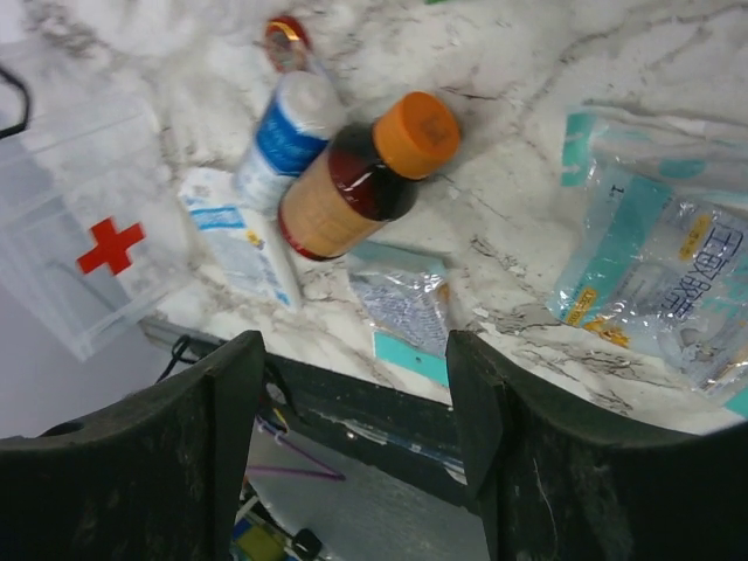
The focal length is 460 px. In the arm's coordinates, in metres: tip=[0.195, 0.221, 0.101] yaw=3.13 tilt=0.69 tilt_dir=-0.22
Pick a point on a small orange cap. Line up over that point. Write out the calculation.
Small orange cap: pixel (416, 134)
Where the gripper would land: (488, 214)
Error right in the image ≈ -0.018 m
Error up in the image ≈ 0.043 m
Image right, in the arm's axes = (cos(yaw), sin(yaw)) = (cos(3.13), sin(3.13)) = (-1.000, 0.012)
Image up, in the arm's axes = (-sin(yaw), cos(yaw)) = (-0.012, -1.000)
Move = error right × image right + error up × image up = -0.018 × (-1.000, 0.012) + 0.043 × (-0.012, -1.000) = (0.017, -0.043) m
Goal = tip + move = (0.195, 0.221) + (0.017, -0.043) = (0.212, 0.178) m
Distance to move = √(0.017² + (-0.043)²) = 0.046 m
Lined up to begin with (within 0.02 m)? 0.046 ≥ 0.02, so no
